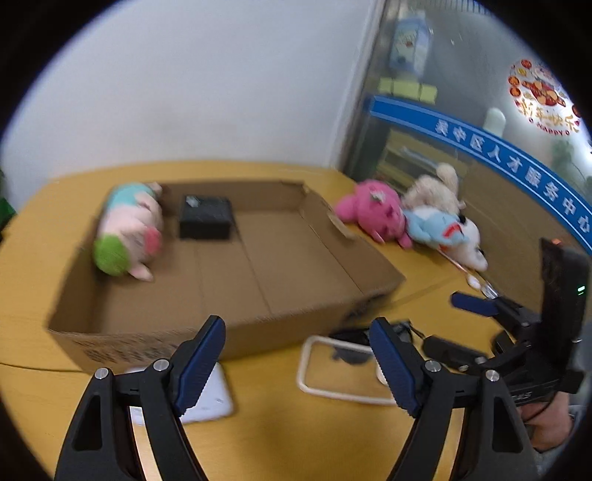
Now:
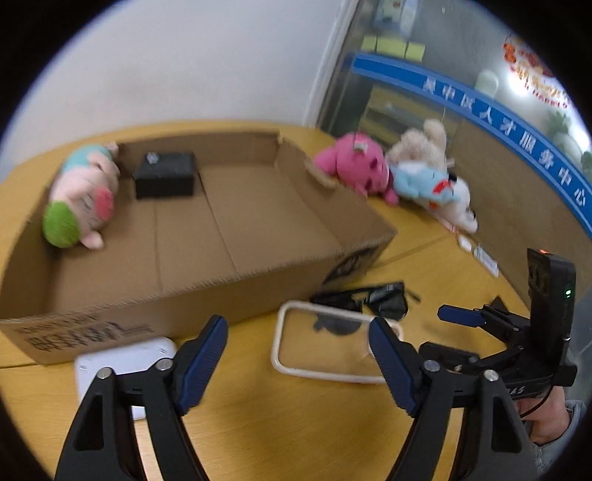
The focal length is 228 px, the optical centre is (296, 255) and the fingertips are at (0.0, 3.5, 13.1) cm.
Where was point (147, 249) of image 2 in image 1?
[192, 286]
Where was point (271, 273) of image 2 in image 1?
[299, 314]
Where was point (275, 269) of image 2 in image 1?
[303, 310]
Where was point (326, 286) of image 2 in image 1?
[343, 325]
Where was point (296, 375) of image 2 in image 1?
[319, 395]
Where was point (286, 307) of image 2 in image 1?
[310, 340]
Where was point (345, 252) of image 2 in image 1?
[361, 297]
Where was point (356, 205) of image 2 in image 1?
[372, 254]
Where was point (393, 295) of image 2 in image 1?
[401, 332]
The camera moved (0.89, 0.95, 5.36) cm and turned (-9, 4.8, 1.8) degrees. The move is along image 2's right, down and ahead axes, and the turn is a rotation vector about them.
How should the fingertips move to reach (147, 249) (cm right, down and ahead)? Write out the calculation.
Same point in image 1: (192, 286)
Lens distortion: too large to triangulate
Depth ≈ 23.4 cm
Right of the camera ≈ -18.2 cm
Down from the camera ≈ -0.7 cm
From the fingertips = (right, down, depth) - fingertips = (-18.2, -0.7, 23.4) - (0.0, 3.5, 13.1) = (-18.2, -4.2, 10.3) cm
Between the fingers? no
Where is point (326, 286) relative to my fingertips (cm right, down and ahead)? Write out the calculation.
Same point in image 1: (343, 325)
Lens distortion: small
With the camera's turn undone = (343, 325) rotated by (9, -4.8, -1.8) degrees = (324, 286)
Shift in x = 324 - 326 = -2 px, too small to triangulate
Depth ≈ 24.7 cm
Right of the camera = (x - centre x) · depth / focal length = (326 - 296) · 24.7 / 228 = 3.2 cm
Down from the camera = (y - centre y) · depth / focal length = (286 - 255) · 24.7 / 228 = 3.4 cm
From the fingertips = (right, down, depth) - fingertips = (3.2, 3.4, 24.7) - (0.0, 3.5, 13.1) = (3.2, -0.1, 11.6) cm
Between the fingers? no
